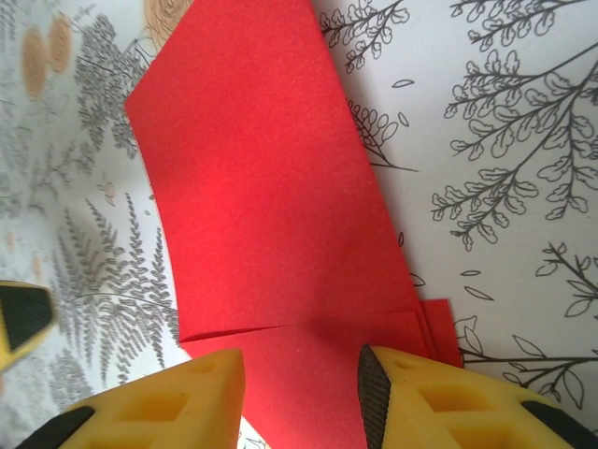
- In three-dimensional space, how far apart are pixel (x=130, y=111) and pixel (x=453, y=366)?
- 15.0 cm
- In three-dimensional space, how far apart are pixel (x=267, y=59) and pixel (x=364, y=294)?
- 7.0 cm
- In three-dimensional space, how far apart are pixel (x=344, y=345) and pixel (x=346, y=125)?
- 5.7 cm
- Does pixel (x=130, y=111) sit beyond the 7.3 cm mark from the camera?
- yep
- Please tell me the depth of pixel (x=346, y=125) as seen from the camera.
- 9.0 cm
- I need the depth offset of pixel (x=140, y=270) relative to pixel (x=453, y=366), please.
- 8.4 cm
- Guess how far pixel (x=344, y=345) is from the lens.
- 9.7 cm
